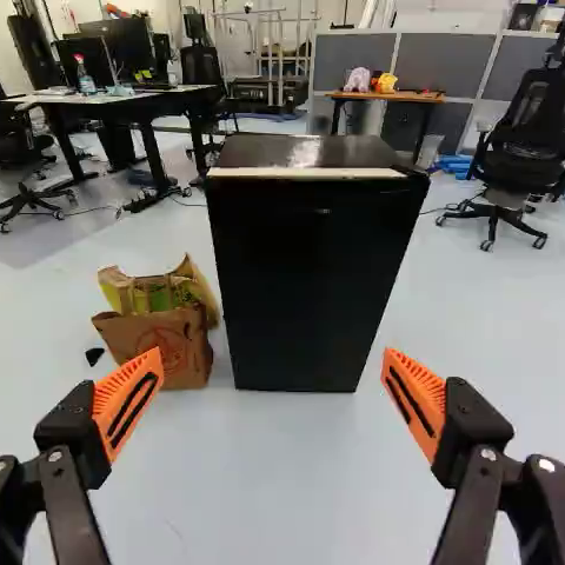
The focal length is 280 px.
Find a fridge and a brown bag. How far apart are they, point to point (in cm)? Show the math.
Fridge: pixel (317, 277), depth ≈ 70.3 cm
Brown bag: pixel (191, 367), depth ≈ 102.7 cm
Gap in the image plane ≈ 51.3 cm
Depth gap = 102.7 − 70.3 = 32.4 cm
Distance = √(gap in the image plane² + depth gap²) = √(51.3² + 32.4²) = 60.7 cm
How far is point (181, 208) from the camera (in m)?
2.303
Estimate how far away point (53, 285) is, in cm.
153.9
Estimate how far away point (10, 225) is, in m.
2.127
